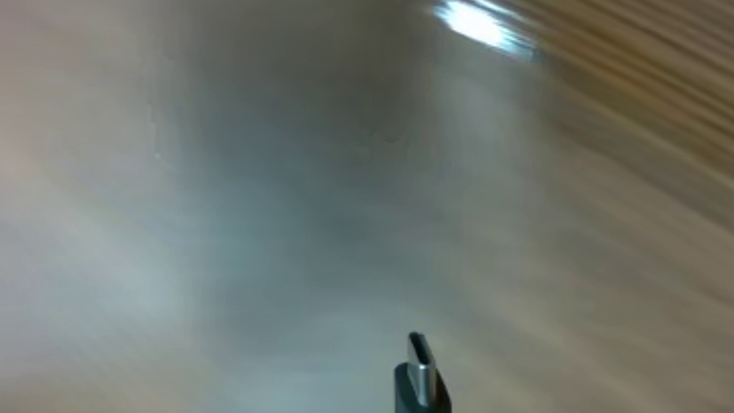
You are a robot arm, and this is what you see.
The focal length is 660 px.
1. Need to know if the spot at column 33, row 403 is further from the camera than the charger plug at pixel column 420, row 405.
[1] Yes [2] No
[1] Yes
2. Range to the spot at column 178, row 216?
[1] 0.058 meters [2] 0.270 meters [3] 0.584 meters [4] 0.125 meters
[2] 0.270 meters
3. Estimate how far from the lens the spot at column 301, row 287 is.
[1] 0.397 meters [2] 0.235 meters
[2] 0.235 meters
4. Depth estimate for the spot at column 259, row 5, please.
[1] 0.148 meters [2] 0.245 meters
[2] 0.245 meters
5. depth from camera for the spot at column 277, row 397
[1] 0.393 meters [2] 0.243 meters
[2] 0.243 meters
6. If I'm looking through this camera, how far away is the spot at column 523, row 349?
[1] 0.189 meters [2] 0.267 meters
[1] 0.189 meters
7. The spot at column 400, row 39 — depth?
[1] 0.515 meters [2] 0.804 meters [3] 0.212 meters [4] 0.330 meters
[3] 0.212 meters
